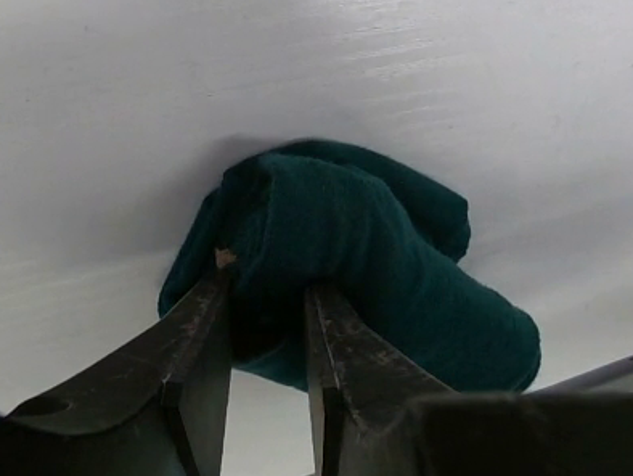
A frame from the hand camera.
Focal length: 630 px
the teal sock at (368, 270) distance from viewpoint: 0.139 m
the spot at (357, 209) range from camera: 0.138 m
dist the teal sock at (368, 270) to the spot at (389, 116): 0.042 m
the spot at (156, 139) distance to camera: 0.136 m
the spot at (442, 68) depth value: 0.154 m
